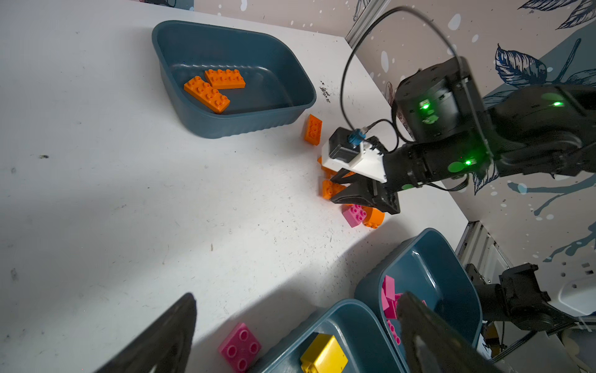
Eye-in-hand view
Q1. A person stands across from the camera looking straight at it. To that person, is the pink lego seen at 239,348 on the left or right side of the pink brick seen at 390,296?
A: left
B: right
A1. B

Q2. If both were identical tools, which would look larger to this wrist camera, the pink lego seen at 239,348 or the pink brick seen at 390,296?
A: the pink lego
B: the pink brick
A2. A

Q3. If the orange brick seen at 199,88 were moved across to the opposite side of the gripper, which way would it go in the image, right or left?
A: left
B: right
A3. B

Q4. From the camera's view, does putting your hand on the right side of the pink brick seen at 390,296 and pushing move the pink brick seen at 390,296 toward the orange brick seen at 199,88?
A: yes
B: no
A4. A

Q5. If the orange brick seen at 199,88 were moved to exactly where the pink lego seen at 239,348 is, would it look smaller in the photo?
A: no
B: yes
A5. A

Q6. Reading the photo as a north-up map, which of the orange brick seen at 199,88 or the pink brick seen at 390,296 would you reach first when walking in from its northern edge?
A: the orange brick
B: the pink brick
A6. A

